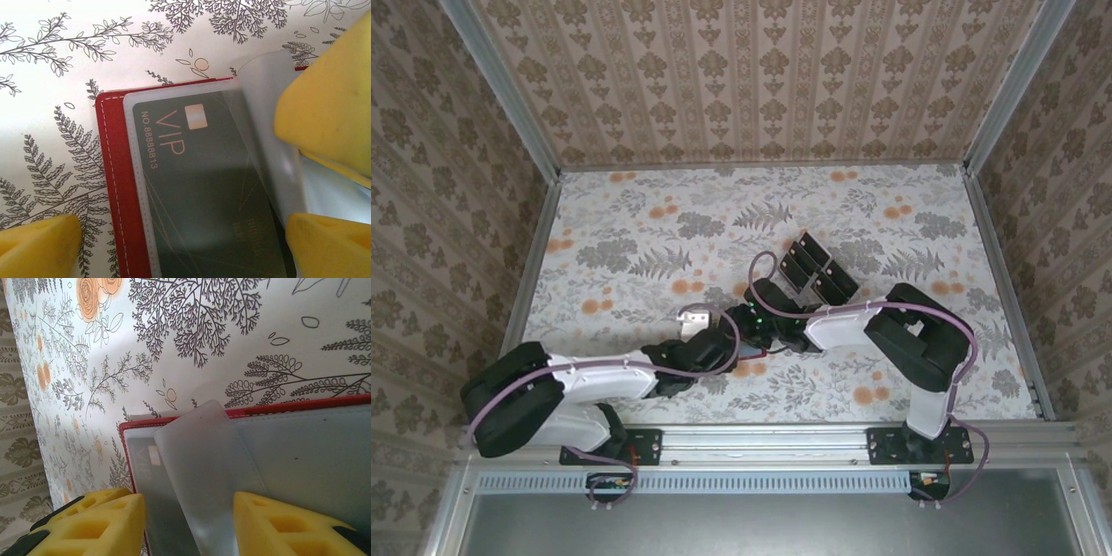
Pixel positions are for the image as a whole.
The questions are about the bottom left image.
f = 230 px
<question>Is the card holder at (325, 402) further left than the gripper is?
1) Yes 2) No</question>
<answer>2</answer>
